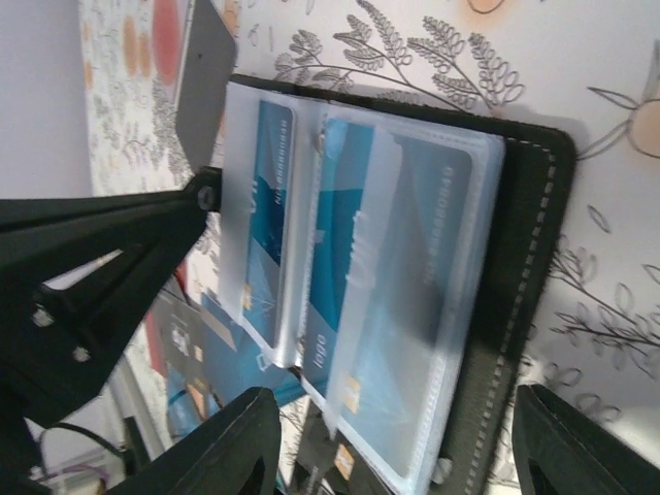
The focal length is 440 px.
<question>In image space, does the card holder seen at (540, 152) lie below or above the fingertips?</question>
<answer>Above.</answer>
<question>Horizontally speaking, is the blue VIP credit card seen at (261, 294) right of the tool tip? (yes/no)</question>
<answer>No.</answer>
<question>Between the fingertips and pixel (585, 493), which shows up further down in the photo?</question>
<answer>Pixel (585, 493).</answer>
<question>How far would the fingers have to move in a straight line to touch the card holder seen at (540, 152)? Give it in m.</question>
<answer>0.060</answer>
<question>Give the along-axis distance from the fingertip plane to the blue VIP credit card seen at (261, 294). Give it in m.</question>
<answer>0.068</answer>
